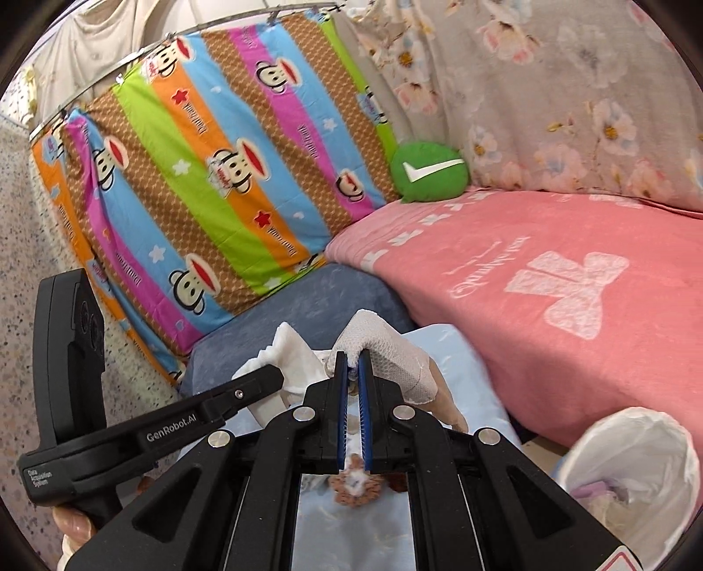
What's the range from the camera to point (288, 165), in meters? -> Around 0.917 meters.
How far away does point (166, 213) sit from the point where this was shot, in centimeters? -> 75.0 centimeters.
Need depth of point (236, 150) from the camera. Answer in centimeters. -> The camera is 80.1 centimeters from point (236, 150).
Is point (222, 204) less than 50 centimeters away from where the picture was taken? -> no
